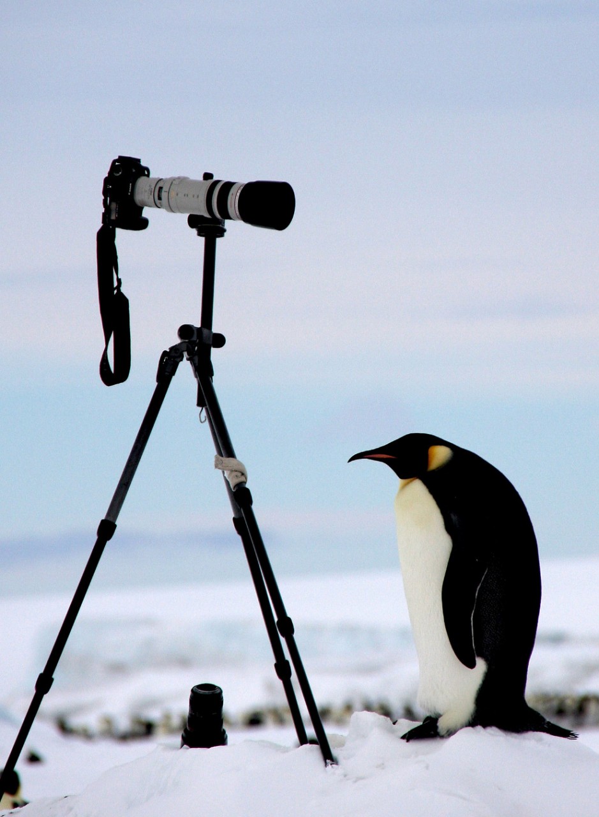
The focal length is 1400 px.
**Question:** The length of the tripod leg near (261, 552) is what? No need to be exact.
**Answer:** 3 feet

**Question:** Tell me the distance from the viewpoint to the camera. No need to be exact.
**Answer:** 10 feet

